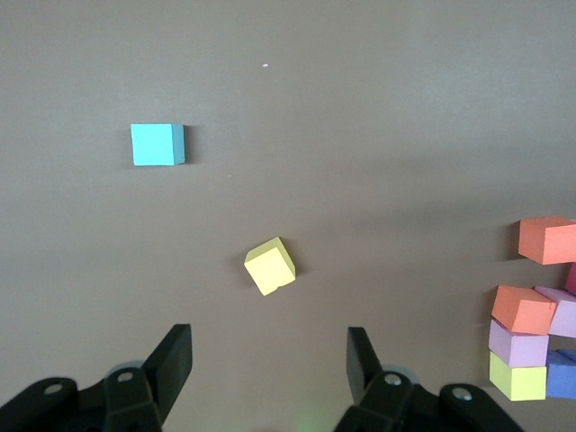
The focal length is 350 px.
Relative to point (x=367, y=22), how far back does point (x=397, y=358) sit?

Approximately 12.9 cm

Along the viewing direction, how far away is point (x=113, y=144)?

Approximately 56.1 cm

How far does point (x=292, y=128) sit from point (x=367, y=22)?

Approximately 19.3 cm

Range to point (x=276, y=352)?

Approximately 64.8 cm

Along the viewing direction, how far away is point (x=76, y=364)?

Approximately 64.9 cm

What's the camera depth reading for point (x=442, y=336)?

Approximately 64.5 cm

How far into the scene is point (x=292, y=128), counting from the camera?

Approximately 55.8 cm

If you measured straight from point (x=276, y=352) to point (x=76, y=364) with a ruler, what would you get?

Approximately 37.6 cm

